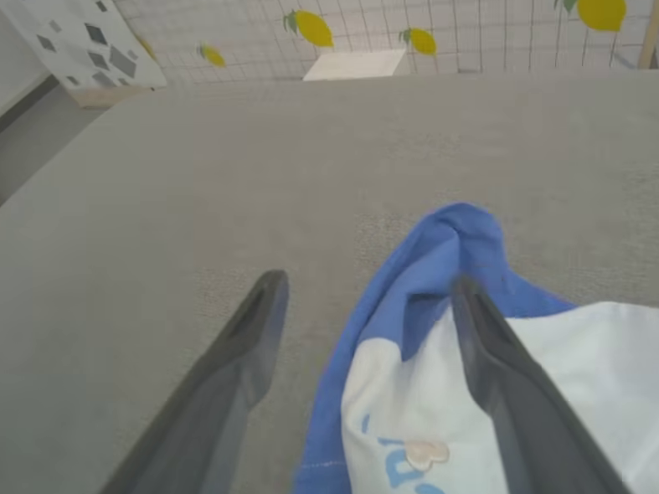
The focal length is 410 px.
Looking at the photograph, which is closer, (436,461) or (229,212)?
(436,461)

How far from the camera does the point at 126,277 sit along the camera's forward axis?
348 mm

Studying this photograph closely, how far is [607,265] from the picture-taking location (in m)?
0.23

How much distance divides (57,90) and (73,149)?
5.420 feet

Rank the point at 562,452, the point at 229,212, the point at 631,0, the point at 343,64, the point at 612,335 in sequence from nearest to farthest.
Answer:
the point at 562,452 < the point at 612,335 < the point at 229,212 < the point at 631,0 < the point at 343,64

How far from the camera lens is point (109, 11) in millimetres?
1157

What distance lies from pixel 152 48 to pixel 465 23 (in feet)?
2.89

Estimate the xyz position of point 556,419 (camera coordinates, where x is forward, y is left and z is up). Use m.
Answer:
(0.068, -0.039, -0.029)

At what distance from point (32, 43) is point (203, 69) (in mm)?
686

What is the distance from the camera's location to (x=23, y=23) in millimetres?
1333

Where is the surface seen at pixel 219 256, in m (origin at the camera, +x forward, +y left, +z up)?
(0.326, 0.084, -0.008)

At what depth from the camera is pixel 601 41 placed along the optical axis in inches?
28.93

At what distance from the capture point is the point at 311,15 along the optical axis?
93.3cm

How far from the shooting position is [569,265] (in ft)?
0.77

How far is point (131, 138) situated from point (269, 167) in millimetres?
235

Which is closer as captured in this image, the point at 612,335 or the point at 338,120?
the point at 612,335

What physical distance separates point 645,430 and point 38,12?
1.69 meters

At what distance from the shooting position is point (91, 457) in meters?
0.27

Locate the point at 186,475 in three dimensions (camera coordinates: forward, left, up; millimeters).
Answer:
(63, 21, -34)

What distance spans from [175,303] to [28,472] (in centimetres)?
14.7

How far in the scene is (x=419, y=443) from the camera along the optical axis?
0.15 m

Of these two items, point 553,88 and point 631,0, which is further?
point 631,0

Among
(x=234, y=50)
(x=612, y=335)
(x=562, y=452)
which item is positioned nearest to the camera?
(x=562, y=452)
